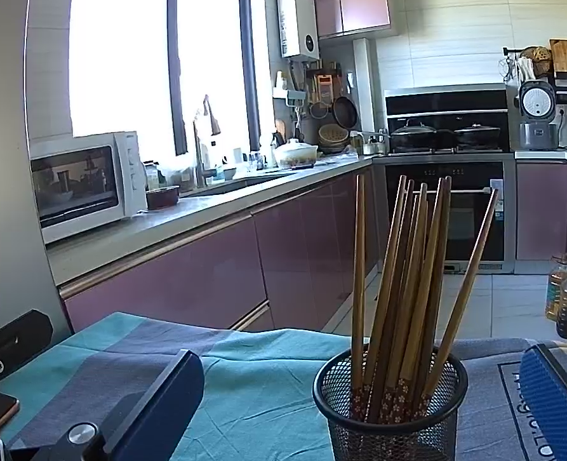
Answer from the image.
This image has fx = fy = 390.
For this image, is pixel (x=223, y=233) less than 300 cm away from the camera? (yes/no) yes
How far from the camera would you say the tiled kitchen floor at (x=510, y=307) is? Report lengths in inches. About 67.3 in.
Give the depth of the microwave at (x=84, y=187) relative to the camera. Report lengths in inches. The depth is 34.8 in.
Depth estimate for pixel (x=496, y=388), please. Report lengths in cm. The camera is 27.2 cm from pixel (x=496, y=388).
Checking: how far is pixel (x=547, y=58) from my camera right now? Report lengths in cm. Somewhere near 197.2 cm.
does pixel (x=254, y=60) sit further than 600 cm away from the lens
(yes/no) no
